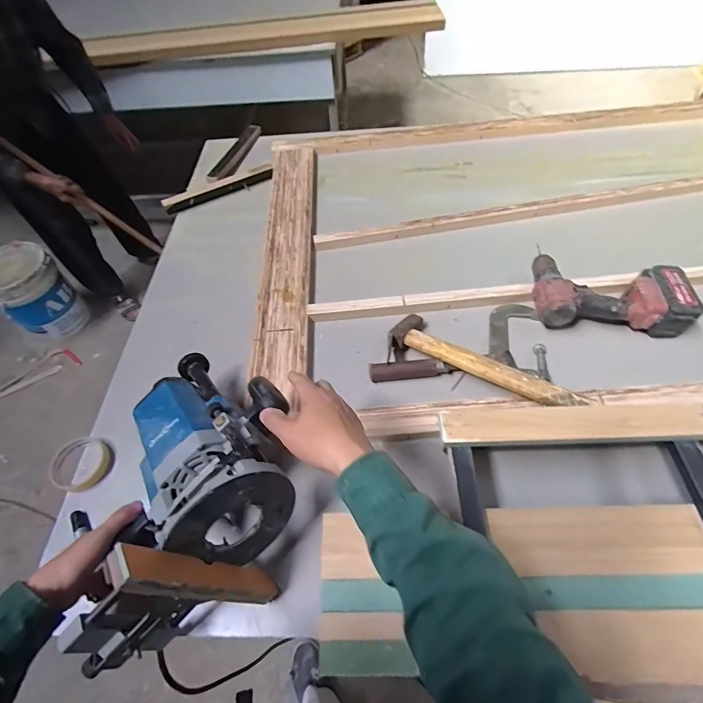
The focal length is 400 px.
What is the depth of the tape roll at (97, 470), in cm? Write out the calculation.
Edge pixels: (50, 464), (113, 464)
True span across the line of sight ≈ 10.3 cm
Apparent span = 113 - 50 = 63 px
Distance from the camera = focal length * true span / apparent span = 400 * 10.3 / 63 = 65.4 cm
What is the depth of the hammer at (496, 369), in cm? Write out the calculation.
Edge pixels: (399, 321), (573, 405)
True span across the line of sight ≈ 32.8 cm
Apparent span = sqrt((573 - 399)^2 + (405 - 321)^2) = 193 px
Distance from the camera = focal length * true span / apparent span = 400 * 32.8 / 193 = 68.0 cm
